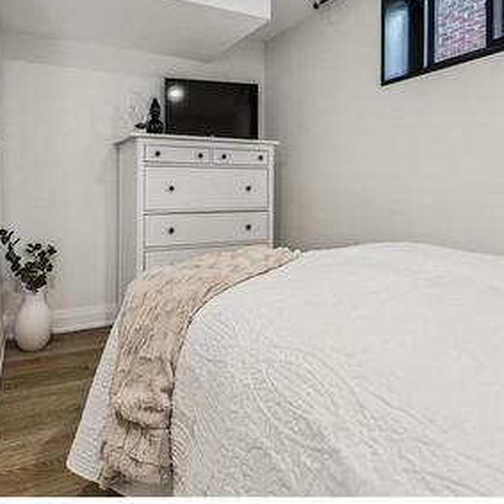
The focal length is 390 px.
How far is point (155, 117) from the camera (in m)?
2.748
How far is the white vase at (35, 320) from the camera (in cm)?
238.8
